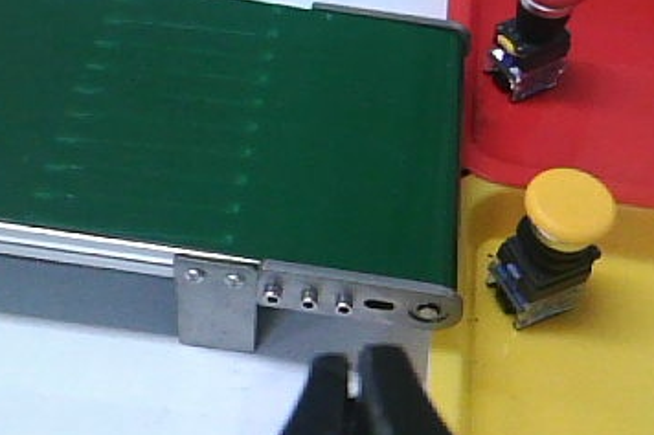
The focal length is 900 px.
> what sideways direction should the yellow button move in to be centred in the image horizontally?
left
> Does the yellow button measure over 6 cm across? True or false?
False.
